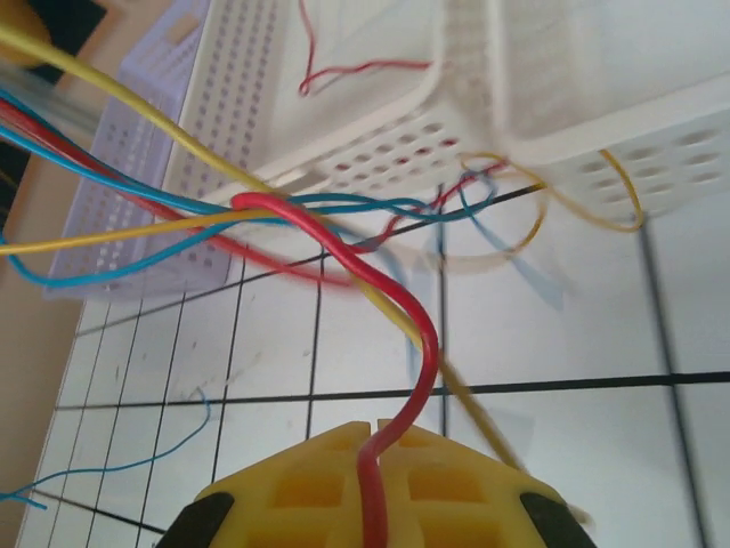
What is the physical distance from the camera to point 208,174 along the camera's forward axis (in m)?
0.378

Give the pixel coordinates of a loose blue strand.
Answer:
(127, 464)

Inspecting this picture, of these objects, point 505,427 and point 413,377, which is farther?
point 413,377

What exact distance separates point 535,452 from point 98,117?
88.2cm

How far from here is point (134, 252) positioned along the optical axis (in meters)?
0.568

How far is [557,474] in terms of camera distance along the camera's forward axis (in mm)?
185

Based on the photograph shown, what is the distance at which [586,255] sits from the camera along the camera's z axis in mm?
204

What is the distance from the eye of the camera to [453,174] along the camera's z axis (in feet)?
0.851

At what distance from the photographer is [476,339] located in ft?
0.747

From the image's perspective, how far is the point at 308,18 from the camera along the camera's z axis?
1.461ft

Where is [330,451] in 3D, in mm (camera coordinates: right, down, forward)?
(-6, 29, 76)

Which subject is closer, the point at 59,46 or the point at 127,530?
the point at 127,530

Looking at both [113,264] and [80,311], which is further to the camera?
[80,311]

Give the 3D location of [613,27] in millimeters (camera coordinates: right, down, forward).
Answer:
(126, -127, 226)

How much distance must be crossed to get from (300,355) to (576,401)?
0.594ft

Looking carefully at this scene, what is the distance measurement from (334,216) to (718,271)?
226 mm

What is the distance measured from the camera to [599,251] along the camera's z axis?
7.89 inches

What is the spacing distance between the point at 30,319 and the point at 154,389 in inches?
14.71
